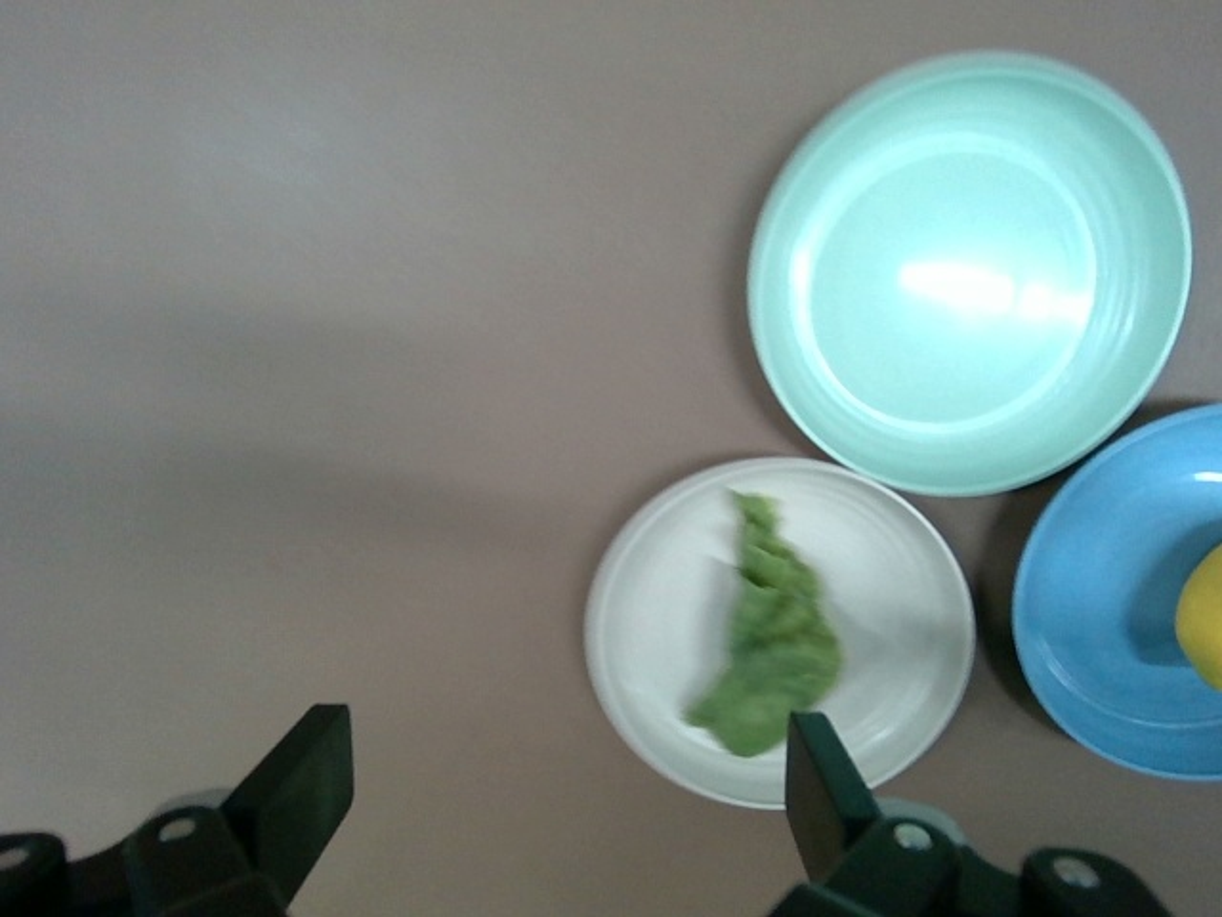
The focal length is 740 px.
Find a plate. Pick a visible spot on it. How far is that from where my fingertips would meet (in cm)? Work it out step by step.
Where the fingertips would meet: pixel (570, 746), depth ≈ 16.4 cm
Plate: pixel (969, 272), depth ≈ 35.7 cm
Forward = object depth - fingertip depth = 35.7 - 16.4 = 19.3 cm
Right of the fingertips ≈ 18.1 cm
Down from the fingertips ≈ -15.6 cm
Distance = √(forward² + right² + down²) = √(19.3² + 18.1² + (-15.6)²) = 30.7 cm
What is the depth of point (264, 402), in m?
0.410
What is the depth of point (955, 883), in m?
0.097
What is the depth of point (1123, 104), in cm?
32.3
